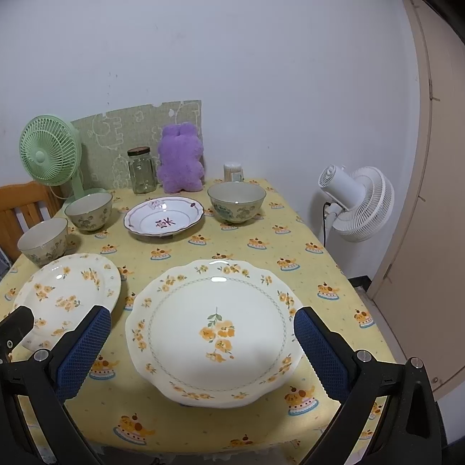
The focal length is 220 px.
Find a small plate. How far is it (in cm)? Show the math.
Location: (160, 217)
Endpoints: (124, 222), (203, 210)
Size in the image = sqrt((203 - 124)^2 + (222 - 210)^2) = 80 px
Real size: about 17.5 cm
Distance = focal length * real size / size in the image = 220 * 17.5 / 80 = 48.1 cm
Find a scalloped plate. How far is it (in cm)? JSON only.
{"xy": [210, 334], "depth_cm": 25.8}
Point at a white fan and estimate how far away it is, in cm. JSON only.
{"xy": [363, 194], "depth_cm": 57.5}
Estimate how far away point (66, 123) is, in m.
0.416
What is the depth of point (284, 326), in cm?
24.5
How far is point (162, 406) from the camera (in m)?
0.186
